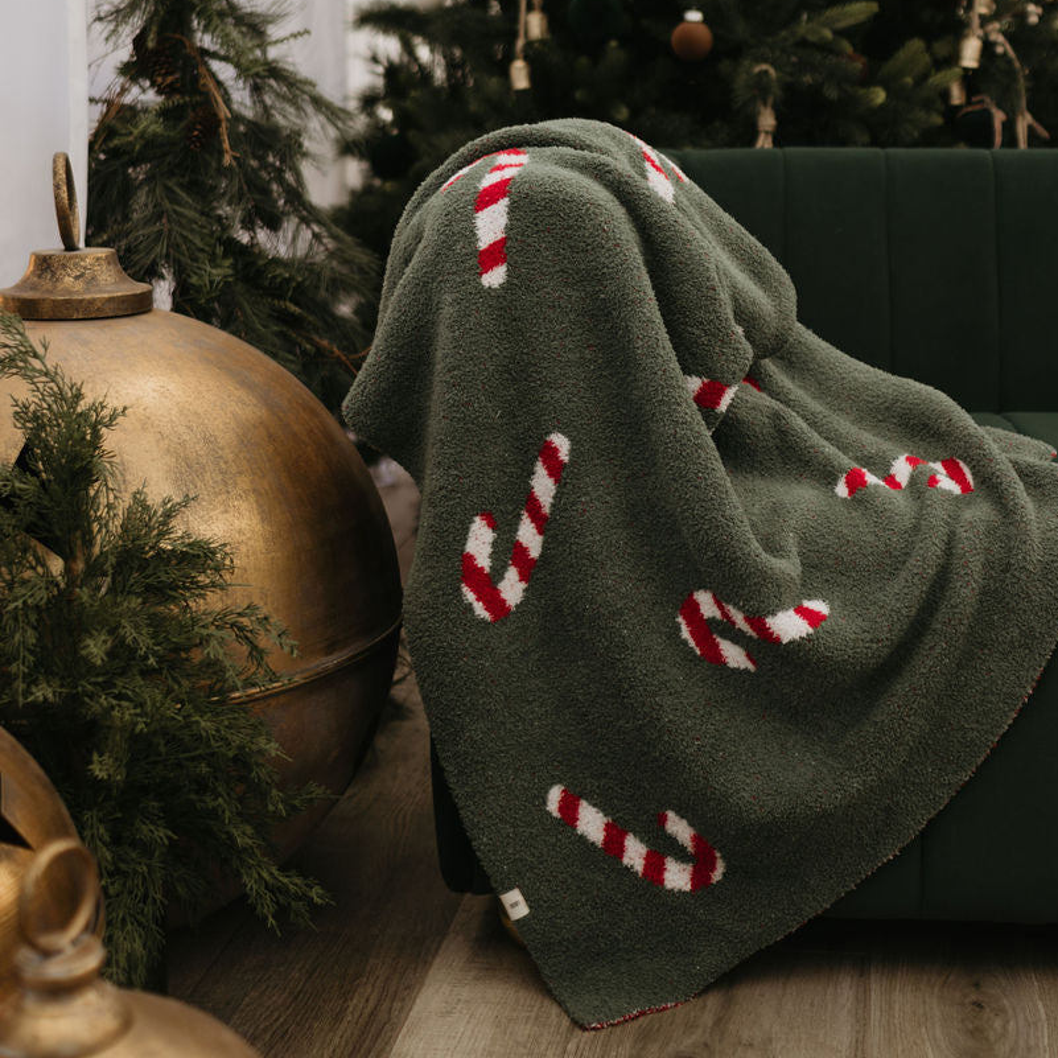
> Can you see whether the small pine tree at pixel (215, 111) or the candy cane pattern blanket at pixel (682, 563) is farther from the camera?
The small pine tree.
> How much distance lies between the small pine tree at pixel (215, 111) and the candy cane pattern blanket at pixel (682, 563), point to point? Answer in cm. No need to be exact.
~87 cm.
